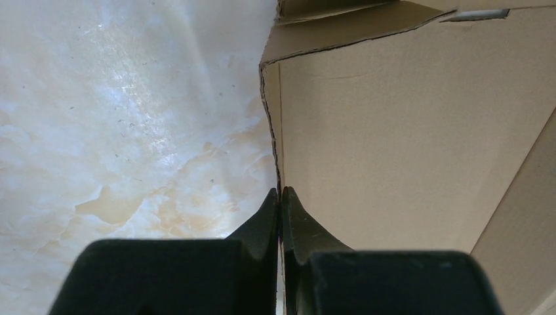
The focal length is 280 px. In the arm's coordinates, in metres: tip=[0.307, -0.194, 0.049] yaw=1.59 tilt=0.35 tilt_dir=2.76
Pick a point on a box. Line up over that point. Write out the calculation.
Box: at (408, 91)
Spot straight below the gripper: (274, 160)
Gap right in the picture ≈ 0.080 m
Gap up in the picture ≈ 0.041 m
Picture right, in the arm's axes = (cos(yaw), sin(yaw)) = (cos(1.59), sin(1.59)) = (-0.019, 1.000)
Picture up, in the arm's axes = (-sin(yaw), cos(yaw)) = (-1.000, -0.019)
Move = gap right * picture right + gap up * picture up = 0.080 * (-0.019, 1.000) + 0.041 * (-1.000, -0.019) = (-0.043, 0.079) m
Goal = tip + move = (0.307, -0.194) + (-0.043, 0.079) = (0.264, -0.115) m
Distance to move = sqrt((-0.043)^2 + 0.079^2) = 0.090 m
Lined up before the move (within 0.02 m)? 0.090 >= 0.02, so no
